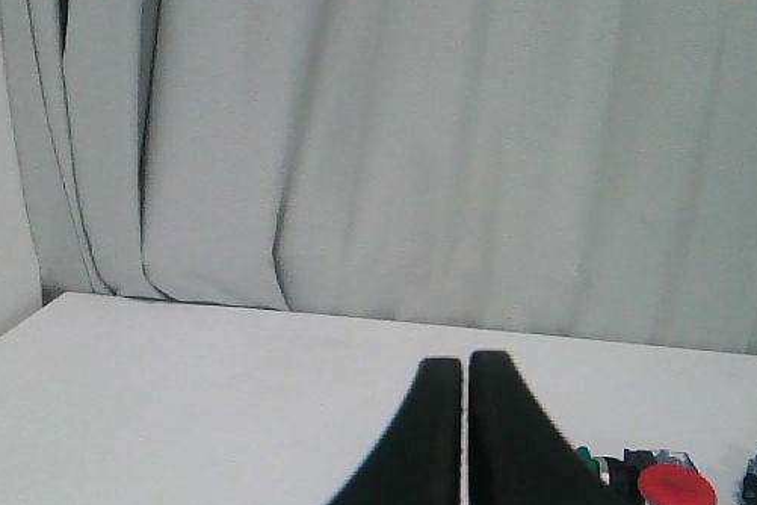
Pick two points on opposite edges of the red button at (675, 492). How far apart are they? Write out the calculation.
Real span ≈ 3.8 cm
Edge pixels: (641, 492), (715, 492)
Span in the image = 715 − 641 = 74 px
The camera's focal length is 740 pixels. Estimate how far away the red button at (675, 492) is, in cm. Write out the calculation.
Depth = focal length × real span ÷ span in the image = 740 × 3.8 ÷ 74 = 38.0 cm
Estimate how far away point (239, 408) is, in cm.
54.8
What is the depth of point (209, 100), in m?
0.604
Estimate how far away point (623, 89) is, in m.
0.620
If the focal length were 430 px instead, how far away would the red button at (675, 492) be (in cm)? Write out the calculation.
Depth = focal length × real span ÷ span in the image = 430 × 3.8 ÷ 74 = 22.1 cm
